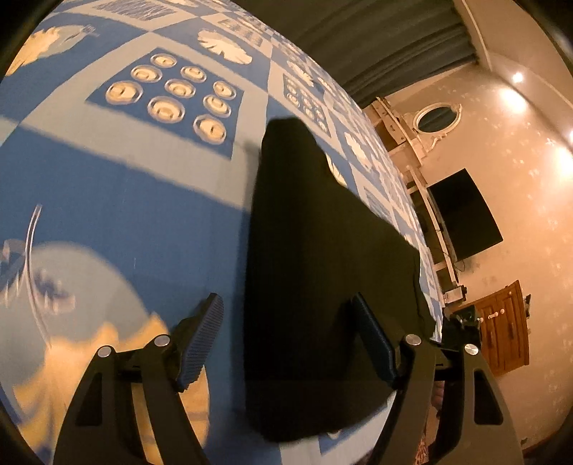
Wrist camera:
[request] what depth is the blue patterned bedspread at pixel (125, 215) at
Use cm. Reply in plain English.
[reply] It's 9.8 cm away.
[request] In the actual world, the blue patterned bedspread at pixel (125, 215) is how far from the point at (183, 289)? Use cm. Reply in plain English.
[reply] They're about 5.4 cm apart.
[request] i need the depth for the point at (183, 289)
Use cm. Reply in plain English.
[reply] Its depth is about 11.0 cm.
[request] What's the as-the-crow-flies distance from the point at (144, 225) to the point at (303, 63)? Use cm. Reply in plain English.
[reply] Estimated: 99.4 cm.
[request] I'd like the distance from the camera to the point at (144, 225). Use cm. Reply in plain English.
[reply] Roughly 10.5 cm.
[request] Estimate depth: the point at (183, 170). Use cm. Reply in plain English.
[reply] The camera is 13.9 cm from the point at (183, 170).
[request] Ranking the point at (155, 73) and the point at (303, 63) by distance from the camera, which comes out farther? Reply in plain English.
[reply] The point at (303, 63) is further away.
